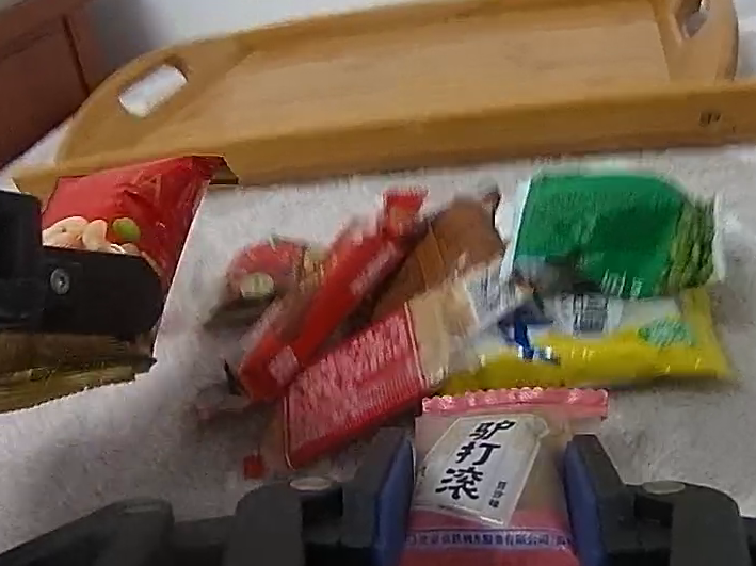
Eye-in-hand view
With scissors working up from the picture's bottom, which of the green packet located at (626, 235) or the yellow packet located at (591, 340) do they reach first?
The yellow packet
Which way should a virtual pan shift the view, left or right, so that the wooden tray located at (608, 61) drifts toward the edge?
Left
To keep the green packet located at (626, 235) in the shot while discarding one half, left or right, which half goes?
Left
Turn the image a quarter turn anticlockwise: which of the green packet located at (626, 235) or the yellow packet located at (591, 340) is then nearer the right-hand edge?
The yellow packet
